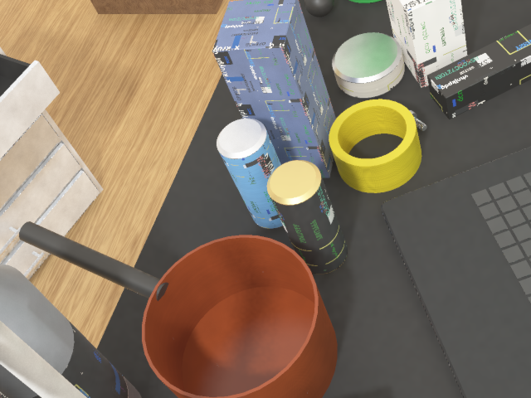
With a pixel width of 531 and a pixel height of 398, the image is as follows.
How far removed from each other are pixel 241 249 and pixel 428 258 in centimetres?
18.8

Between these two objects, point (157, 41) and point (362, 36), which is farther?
point (157, 41)

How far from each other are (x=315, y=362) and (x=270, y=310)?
12.1cm

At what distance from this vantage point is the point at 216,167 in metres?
0.981

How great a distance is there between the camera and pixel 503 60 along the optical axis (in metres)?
0.904

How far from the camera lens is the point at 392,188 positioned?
88.6 centimetres

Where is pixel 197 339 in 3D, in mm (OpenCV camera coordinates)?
(-70, 146, 839)

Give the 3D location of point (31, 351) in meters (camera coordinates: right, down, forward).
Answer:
(-0.138, 0.089, 0.473)

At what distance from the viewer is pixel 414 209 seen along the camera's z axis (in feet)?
2.787

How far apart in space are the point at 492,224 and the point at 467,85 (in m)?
0.174

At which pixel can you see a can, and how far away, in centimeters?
(368, 65), 96.2 centimeters

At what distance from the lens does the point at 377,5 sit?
1074 mm

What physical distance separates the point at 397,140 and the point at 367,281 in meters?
0.188

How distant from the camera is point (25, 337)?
2.064 feet

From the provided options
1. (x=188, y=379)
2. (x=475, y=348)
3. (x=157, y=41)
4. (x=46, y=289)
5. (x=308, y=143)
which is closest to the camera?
(x=475, y=348)

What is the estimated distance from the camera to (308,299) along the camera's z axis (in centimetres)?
83.0

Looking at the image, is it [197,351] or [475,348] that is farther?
[197,351]

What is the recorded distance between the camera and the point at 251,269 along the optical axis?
83.0 cm
